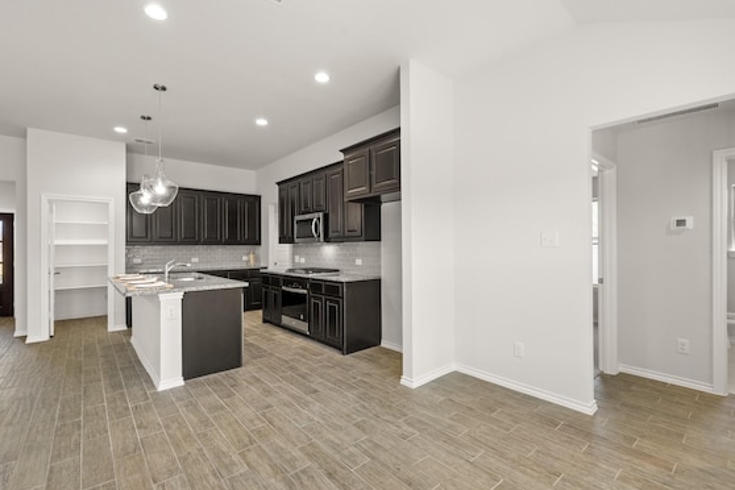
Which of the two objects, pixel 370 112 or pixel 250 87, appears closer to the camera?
pixel 250 87

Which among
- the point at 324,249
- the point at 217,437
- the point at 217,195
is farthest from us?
the point at 217,195

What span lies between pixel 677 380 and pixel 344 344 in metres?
3.27

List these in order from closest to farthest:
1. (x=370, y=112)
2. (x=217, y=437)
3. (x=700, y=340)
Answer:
(x=217, y=437)
(x=700, y=340)
(x=370, y=112)

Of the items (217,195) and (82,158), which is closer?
(82,158)

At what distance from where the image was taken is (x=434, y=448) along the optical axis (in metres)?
2.28

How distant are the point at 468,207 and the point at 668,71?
1719mm

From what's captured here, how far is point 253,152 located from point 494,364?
523cm

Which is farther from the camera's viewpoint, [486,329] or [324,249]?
[324,249]

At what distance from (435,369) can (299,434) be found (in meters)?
1.56

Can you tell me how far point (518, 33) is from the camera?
116 inches

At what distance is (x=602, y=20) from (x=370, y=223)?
9.69 feet

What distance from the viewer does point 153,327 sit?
3.46 metres

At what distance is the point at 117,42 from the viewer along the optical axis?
2.87m

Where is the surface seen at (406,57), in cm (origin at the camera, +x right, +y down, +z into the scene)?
(35, -173, 325)

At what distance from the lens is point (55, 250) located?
5.81 metres

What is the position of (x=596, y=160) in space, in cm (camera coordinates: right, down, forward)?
(210, -78, 332)

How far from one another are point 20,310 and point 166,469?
5.11 meters

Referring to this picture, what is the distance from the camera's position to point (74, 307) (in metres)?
6.12

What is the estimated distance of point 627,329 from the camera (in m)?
3.65

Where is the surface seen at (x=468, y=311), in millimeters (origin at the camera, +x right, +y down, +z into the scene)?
(1020, 681, 3605)

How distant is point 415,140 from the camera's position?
3.32 meters

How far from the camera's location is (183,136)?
17.5ft
